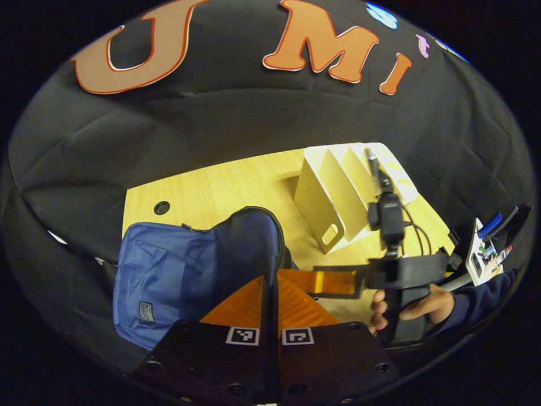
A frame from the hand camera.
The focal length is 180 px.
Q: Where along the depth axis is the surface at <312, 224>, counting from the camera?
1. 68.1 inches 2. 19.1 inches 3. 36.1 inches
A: 2
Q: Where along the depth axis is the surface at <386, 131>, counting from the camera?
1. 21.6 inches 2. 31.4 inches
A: 2
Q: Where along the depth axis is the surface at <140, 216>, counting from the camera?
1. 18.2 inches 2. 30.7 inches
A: 1
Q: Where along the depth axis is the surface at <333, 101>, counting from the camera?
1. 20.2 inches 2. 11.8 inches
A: 1
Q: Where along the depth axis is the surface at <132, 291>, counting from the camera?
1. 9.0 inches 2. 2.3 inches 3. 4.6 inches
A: 1
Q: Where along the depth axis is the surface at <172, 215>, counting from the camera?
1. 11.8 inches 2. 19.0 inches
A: 2
